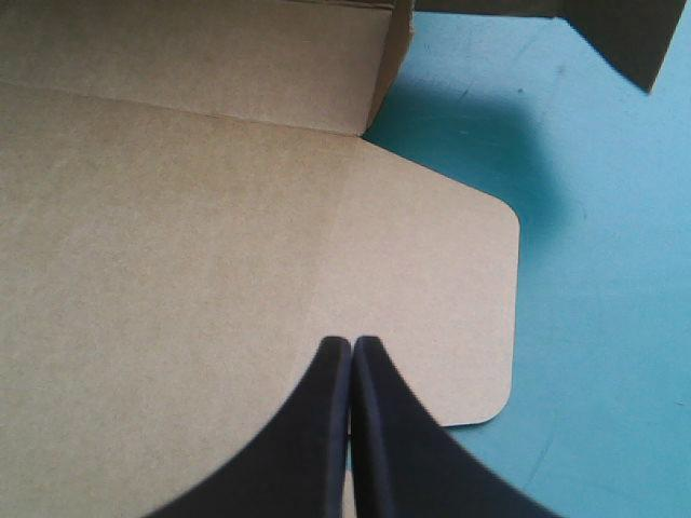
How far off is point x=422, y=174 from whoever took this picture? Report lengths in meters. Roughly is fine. ~0.31 m.
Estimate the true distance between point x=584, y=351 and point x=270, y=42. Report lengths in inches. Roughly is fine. ~11 in.
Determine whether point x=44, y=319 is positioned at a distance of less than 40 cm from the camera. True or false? True.
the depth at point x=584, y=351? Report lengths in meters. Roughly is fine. ~0.26 m.
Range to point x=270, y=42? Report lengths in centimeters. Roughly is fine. ~37 cm.
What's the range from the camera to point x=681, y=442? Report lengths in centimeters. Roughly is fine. ~23 cm.
